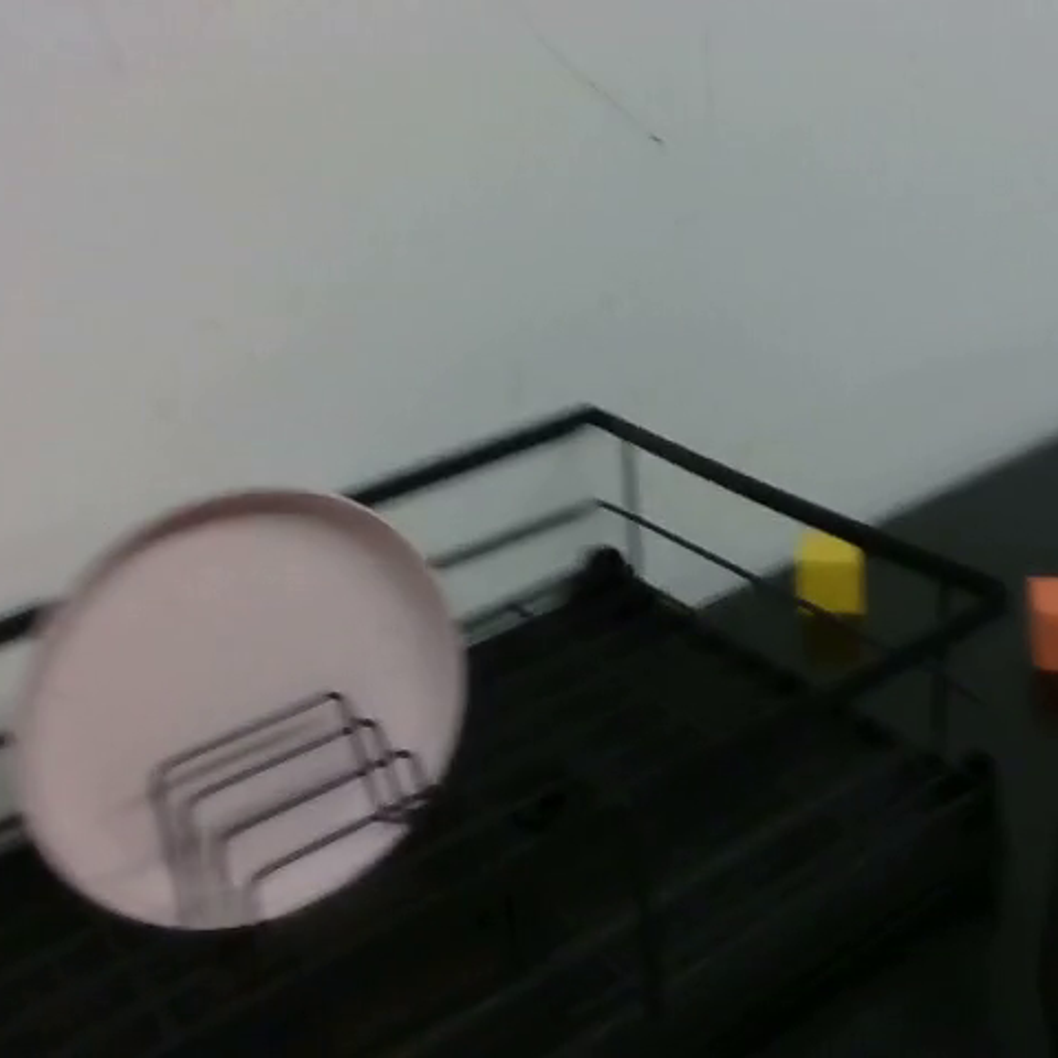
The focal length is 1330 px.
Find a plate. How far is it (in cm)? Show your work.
Location: (254, 607)
Edges: (68, 881), (406, 542)
Apparent size = √((406 - 68)² + (881 - 542)²) = 479 px
True size ≈ 19.9 cm
Distance = focal length · true size / apparent size = 1330 · 19.9 / 479 = 55.3 cm
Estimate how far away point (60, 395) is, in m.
0.608
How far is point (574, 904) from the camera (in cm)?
60.3
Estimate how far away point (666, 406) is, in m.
0.811
